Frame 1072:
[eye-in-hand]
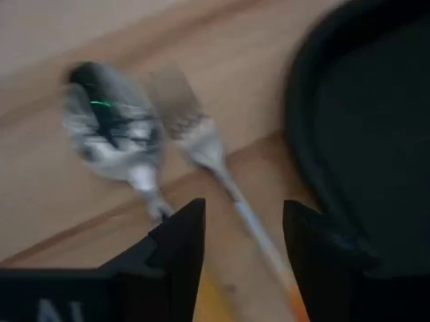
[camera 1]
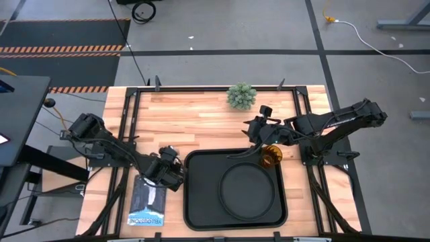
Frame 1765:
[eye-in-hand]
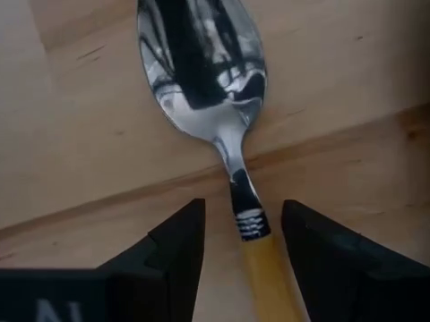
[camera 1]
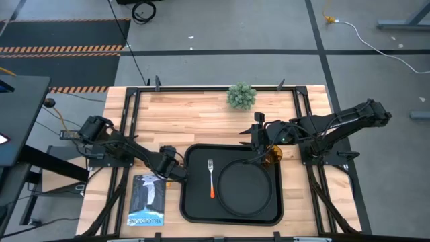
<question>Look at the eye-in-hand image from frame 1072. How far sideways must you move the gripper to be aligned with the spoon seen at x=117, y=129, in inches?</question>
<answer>2.3 inches left</answer>
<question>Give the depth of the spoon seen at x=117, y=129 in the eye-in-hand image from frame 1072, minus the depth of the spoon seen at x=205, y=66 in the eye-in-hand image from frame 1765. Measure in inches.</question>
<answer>1.5 inches</answer>
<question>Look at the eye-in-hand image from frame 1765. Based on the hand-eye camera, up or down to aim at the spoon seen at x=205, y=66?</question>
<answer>up</answer>
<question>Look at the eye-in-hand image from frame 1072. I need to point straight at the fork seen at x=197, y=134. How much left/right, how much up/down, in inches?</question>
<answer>0.9 inches left, 0.6 inches up</answer>
